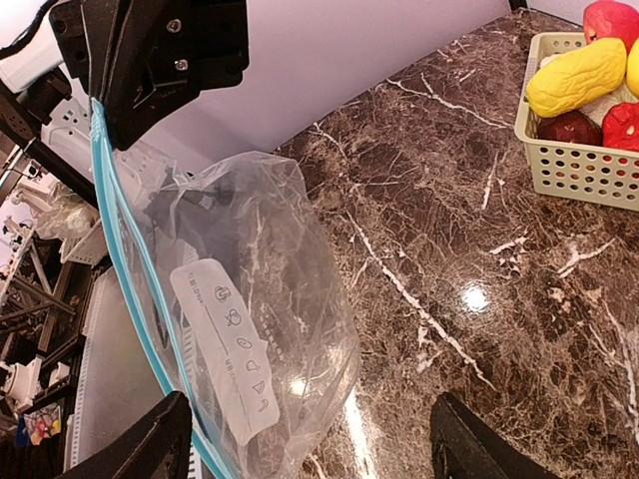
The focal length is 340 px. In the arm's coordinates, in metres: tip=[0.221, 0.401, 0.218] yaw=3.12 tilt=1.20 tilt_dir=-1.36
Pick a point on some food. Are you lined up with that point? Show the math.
Food: pixel (573, 77)
Where the gripper would land if lowered vertically: (441, 443)
Gap right in the image ≈ 0.210 m
Gap up in the image ≈ 0.225 m
Image right, in the arm's axes = (cos(yaw), sin(yaw)) = (cos(3.12), sin(3.12)) = (-1.000, 0.022)
Image up, in the arm's axes = (-sin(yaw), cos(yaw)) = (-0.022, -1.000)
Move = gap right × image right + gap up × image up = 0.210 × (-1.000, 0.022) + 0.225 × (-0.022, -1.000) = (-0.215, -0.220) m
Goal = tip + move = (0.221, 0.401) + (-0.215, -0.220) = (0.006, 0.181) m
Length of the move = √((-0.215)² + (-0.220)²) = 0.308 m
Lined up (within 0.02 m)? 0.308 ≥ 0.02, so no
